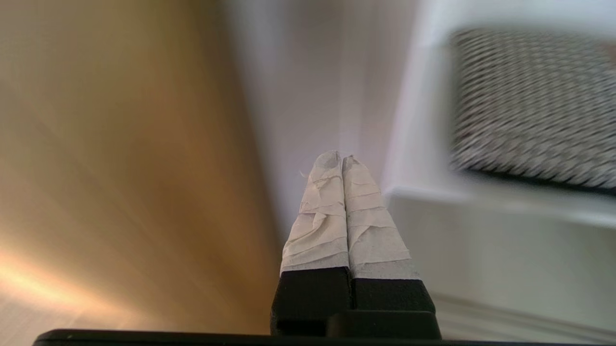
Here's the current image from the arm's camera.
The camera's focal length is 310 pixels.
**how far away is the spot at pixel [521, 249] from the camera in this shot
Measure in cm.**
94.6cm

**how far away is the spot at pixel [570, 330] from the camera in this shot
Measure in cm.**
80.8cm

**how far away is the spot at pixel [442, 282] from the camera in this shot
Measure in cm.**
89.5cm

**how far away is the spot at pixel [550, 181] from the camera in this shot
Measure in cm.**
47.4cm

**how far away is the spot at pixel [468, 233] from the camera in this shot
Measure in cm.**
98.3cm

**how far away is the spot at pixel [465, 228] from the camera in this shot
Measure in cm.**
99.5cm

